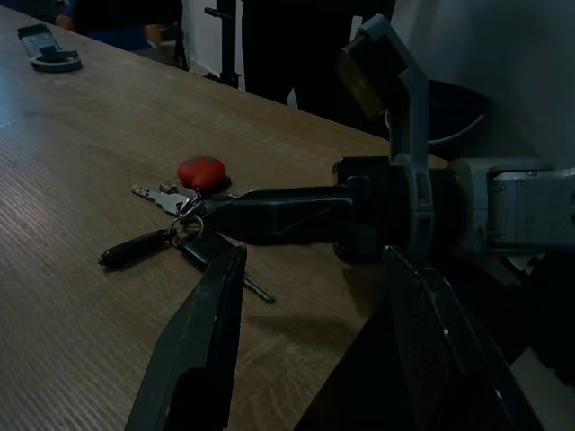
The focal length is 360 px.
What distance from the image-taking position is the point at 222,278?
8.8 cm

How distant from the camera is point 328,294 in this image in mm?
230

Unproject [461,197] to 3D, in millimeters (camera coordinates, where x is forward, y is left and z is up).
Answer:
(203, -98, 7)

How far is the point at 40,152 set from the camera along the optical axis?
1.113 feet

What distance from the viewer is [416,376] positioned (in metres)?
0.081

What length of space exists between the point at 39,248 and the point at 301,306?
0.590 ft

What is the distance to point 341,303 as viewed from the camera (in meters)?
0.225

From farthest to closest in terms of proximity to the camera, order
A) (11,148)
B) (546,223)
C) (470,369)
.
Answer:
(11,148) → (546,223) → (470,369)

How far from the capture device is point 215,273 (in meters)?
0.090

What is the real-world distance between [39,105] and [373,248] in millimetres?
442

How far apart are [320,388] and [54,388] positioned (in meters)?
0.128

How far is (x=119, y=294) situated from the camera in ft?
0.703

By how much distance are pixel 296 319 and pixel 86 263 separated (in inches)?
5.61

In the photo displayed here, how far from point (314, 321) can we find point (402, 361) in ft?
0.413

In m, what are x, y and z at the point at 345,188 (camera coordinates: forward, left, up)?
(0.190, -0.030, 0.012)

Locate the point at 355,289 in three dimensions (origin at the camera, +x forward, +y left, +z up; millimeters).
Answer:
(234, -43, -52)

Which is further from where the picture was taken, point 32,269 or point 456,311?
point 32,269

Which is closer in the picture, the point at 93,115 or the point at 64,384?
the point at 64,384

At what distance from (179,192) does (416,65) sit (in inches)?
8.13

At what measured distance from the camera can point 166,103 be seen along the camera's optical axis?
1.544 ft

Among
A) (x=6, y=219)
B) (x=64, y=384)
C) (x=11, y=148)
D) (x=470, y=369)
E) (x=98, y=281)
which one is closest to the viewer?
(x=470, y=369)

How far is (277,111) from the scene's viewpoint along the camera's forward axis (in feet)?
1.601

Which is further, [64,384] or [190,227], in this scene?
[190,227]
